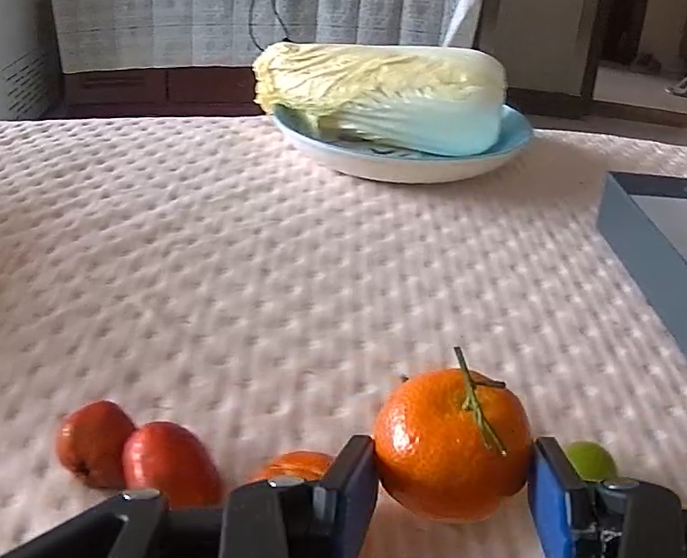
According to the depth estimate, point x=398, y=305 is 338 mm from the camera.
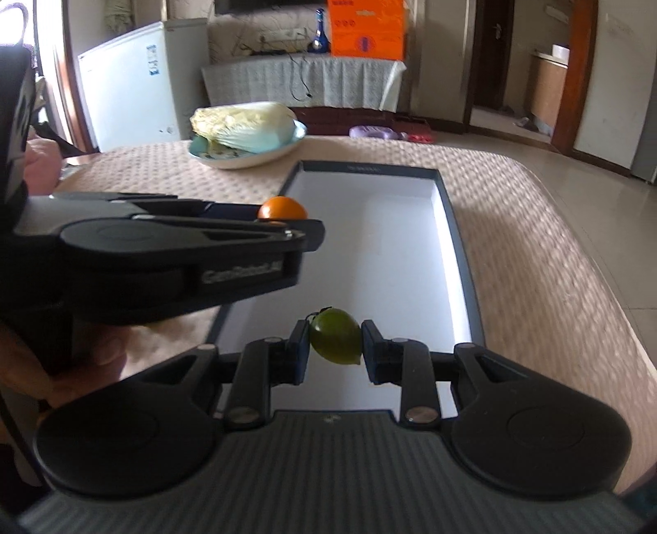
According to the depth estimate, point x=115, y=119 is 1559 mm from the camera.
